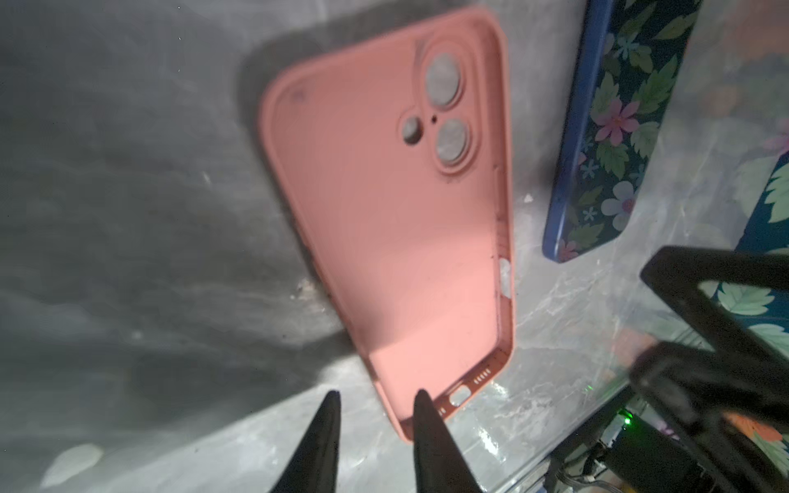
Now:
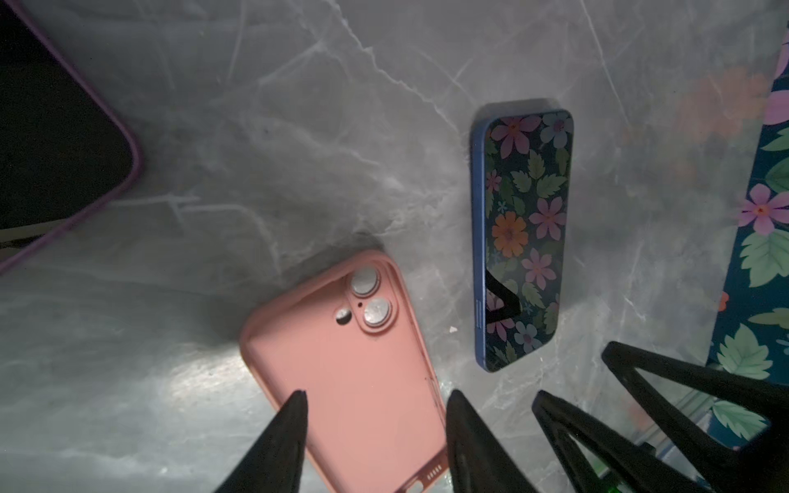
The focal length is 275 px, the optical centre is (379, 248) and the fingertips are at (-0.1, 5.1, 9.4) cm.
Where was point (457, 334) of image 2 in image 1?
[531, 207]
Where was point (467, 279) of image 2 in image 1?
[557, 127]
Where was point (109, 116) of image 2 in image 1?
out of view
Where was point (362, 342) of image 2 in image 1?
[430, 179]
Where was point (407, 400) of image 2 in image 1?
[468, 283]
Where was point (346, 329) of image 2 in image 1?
[413, 152]
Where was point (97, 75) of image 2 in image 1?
out of view
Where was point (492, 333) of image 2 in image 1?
[569, 213]
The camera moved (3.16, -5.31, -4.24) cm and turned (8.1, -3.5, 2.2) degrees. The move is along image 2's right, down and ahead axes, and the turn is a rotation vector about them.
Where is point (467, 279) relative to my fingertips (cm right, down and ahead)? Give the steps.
Match in image 1: (557, 127)
Lens distortion: small
Without the rotation = (557, 127) rotated by (-8.1, 3.5, -2.2) degrees = (567, 160)
Parallax in y = 160 - 279 = -119 px
Pixels from centre = 160 - 248 = -88 px
Depth = (focal length · move down - pixels from centre · move ahead) / parallax = (275 · (-5.31) - (-88) · (-4.24)) / (-119) = (-1460.25 - 373.12) / (-119) = -1833.37 / (-119) = 15.4 cm
Right of the camera ≈ 5.0 cm
Down from the camera ≈ 1.6 cm
Offset = (right, down, depth) - fingertips = (5.0, 1.6, 15.4) - (-0.1, 5.1, 9.4) = (5.1, -3.5, 6.0) cm
Between the fingers? no
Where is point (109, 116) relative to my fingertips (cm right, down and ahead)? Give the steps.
Match in image 1: out of view, so can't triangulate
Depth by eye ≈ 8.0 cm
Right of the camera ≈ -7.9 cm
Down from the camera ≈ -3.7 cm
Offset = (right, down, depth) - fingertips = (-7.9, -3.7, 8.0) - (-0.1, 5.1, 9.4) = (-7.8, -8.8, -1.4) cm
Between the fingers? no
